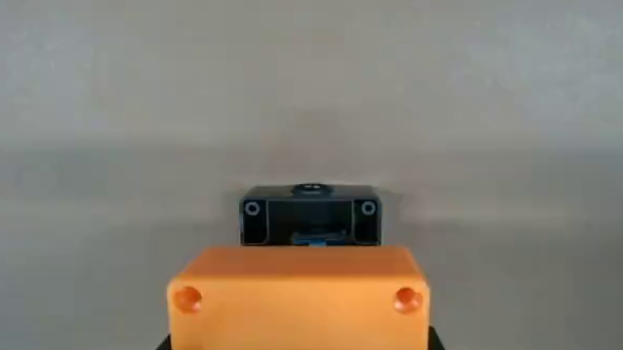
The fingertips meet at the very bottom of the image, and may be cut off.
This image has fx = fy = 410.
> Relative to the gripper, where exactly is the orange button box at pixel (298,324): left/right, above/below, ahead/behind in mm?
left: 0 mm, up: 20 mm and back: 35 mm
